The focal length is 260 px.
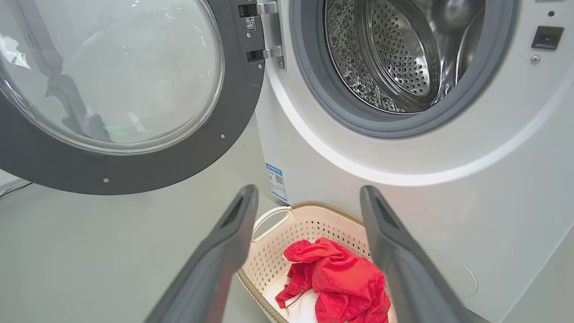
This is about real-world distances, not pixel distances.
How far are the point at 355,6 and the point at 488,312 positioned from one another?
0.771 meters

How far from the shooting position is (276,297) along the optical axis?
501 millimetres

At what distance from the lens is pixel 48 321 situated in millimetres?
508

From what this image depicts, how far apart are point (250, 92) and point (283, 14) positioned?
142 millimetres

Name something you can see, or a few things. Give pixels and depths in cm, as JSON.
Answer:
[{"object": "drum", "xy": [405, 47], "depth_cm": 70.9}]

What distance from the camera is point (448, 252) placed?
1.339ft

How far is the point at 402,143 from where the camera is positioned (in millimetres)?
412

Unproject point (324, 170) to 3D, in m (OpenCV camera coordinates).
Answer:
(0.077, 0.017, 0.537)

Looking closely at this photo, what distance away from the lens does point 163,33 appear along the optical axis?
381 mm

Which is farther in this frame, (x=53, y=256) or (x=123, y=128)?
(x=53, y=256)

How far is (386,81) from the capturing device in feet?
2.599

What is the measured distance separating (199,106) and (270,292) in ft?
1.250

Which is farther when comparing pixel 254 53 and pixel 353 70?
pixel 353 70

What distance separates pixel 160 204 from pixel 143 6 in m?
0.612

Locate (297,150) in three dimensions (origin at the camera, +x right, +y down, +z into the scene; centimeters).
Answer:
(2.3, -2.5, 57.1)

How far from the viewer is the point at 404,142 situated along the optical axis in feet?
1.335

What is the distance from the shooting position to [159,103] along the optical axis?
1.344ft

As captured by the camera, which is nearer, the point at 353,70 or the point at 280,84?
the point at 280,84
